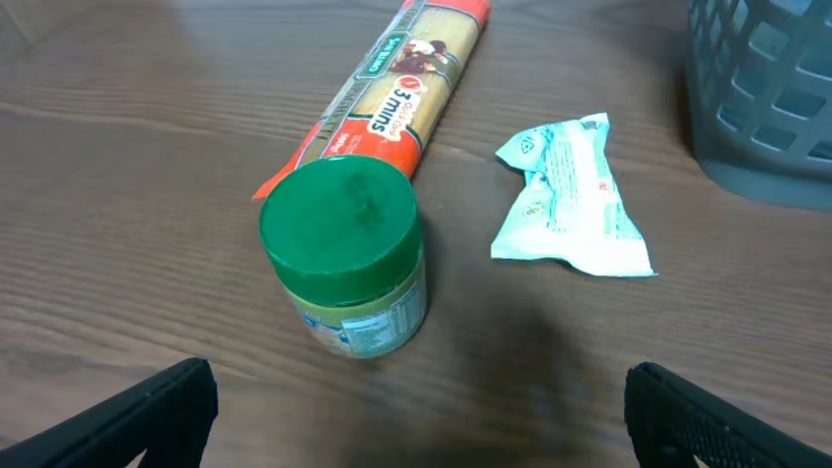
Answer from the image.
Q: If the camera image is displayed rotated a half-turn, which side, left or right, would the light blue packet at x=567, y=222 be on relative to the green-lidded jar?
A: left
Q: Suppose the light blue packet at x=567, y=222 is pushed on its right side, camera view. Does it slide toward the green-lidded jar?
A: yes
